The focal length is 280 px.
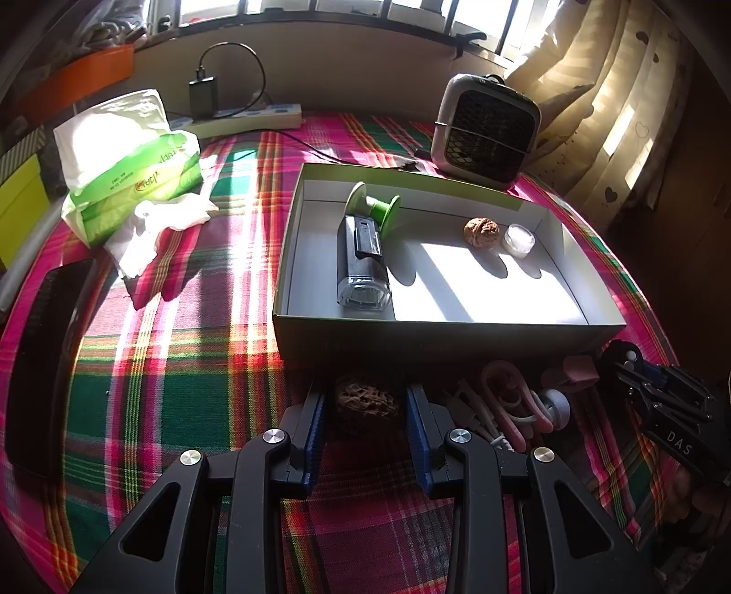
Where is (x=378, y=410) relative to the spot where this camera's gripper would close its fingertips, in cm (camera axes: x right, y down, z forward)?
(0.5, 0.3, -2.8)

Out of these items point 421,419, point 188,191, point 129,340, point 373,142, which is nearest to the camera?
point 421,419

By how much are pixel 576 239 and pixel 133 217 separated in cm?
48.1

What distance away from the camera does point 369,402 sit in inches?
4.07

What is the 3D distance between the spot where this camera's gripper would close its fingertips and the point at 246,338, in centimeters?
6.5

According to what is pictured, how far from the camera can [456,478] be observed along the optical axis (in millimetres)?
64

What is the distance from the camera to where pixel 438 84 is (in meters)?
0.44

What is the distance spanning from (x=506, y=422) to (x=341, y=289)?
106 millimetres

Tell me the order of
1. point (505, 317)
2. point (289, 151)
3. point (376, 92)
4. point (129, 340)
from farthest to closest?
point (376, 92) > point (289, 151) > point (505, 317) > point (129, 340)

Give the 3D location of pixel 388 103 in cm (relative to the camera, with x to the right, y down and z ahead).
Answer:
(4.7, -43.1, 47.1)

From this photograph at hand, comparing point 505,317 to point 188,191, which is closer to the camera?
point 505,317

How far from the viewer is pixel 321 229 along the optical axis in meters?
0.19

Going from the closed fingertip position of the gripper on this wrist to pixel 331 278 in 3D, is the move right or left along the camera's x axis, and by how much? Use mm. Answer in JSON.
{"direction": "left", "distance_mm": 20}

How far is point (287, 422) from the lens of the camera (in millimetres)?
86

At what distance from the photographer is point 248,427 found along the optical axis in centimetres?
11.1

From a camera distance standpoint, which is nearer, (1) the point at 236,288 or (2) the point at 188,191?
(1) the point at 236,288

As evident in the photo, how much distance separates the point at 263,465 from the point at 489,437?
0.10m

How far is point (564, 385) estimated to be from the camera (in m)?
0.14

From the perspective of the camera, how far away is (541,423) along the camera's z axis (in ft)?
0.36

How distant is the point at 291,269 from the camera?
0.16m

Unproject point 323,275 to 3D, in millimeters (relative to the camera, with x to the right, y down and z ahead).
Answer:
(-25, -21, 167)

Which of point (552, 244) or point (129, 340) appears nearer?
point (129, 340)

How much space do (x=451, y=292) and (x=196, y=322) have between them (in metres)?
0.16

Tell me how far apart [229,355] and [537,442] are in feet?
0.57

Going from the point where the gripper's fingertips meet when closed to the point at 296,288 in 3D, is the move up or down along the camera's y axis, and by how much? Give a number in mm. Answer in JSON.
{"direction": "up", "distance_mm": 48}

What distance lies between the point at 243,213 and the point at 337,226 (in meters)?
0.08

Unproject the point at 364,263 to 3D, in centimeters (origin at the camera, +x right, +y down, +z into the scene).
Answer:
(0.0, -2.5, 14.7)
